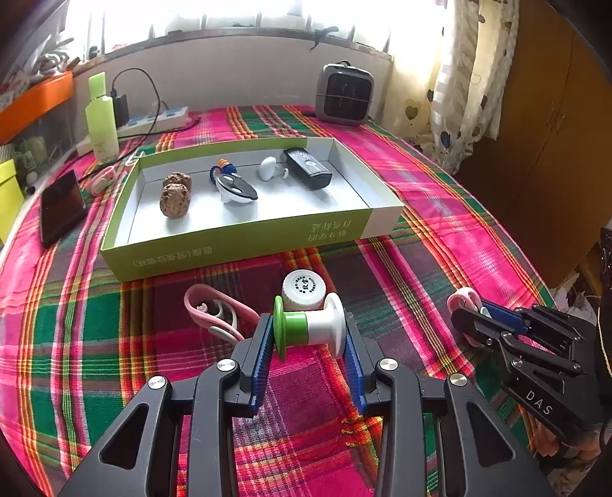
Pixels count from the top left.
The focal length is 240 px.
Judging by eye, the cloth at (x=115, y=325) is 12.0 centimeters from the camera.
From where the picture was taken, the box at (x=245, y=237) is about 15.4 centimeters away.
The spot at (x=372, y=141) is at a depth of 39.7 centimeters.
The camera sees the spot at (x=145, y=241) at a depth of 12.4 centimeters.
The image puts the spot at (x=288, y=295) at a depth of 13.9 centimeters.
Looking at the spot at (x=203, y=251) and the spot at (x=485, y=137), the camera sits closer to the spot at (x=203, y=251).
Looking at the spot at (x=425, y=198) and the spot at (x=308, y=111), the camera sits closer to the spot at (x=425, y=198).
